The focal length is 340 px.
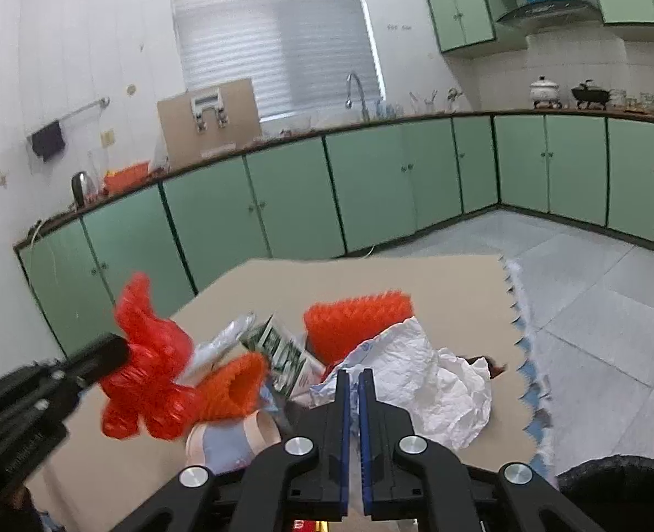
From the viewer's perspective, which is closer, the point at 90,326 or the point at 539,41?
the point at 90,326

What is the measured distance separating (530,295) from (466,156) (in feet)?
4.208

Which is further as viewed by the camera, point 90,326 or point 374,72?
point 374,72

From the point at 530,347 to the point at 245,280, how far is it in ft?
1.732

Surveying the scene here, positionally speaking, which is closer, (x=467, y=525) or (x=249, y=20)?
(x=467, y=525)

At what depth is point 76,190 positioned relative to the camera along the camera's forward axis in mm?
1474

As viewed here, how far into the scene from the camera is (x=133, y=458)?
27.6 centimetres

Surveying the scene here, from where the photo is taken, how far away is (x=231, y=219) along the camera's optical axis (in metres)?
1.677

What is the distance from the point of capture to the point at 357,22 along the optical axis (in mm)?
2142

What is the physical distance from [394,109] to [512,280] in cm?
237.6

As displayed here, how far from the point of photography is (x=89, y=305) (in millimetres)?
1449

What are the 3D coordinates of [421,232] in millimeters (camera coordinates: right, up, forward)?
(636, 230, 2235)

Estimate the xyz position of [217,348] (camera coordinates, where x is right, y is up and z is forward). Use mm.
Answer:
(-101, -74, 295)

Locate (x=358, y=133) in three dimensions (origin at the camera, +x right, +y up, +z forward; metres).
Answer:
(0.167, 0.749, 1.809)

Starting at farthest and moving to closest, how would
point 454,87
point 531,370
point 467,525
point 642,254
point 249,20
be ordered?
point 454,87 → point 249,20 → point 642,254 → point 531,370 → point 467,525

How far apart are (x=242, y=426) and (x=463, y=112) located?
96.30 inches

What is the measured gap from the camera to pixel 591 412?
0.648 meters

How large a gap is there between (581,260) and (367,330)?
5.518 feet

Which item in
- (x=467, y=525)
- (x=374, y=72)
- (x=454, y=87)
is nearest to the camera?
(x=467, y=525)

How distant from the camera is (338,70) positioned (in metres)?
2.205

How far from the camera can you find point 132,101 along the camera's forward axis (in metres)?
1.717

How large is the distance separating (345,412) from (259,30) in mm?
2532

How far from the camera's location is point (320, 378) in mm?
267
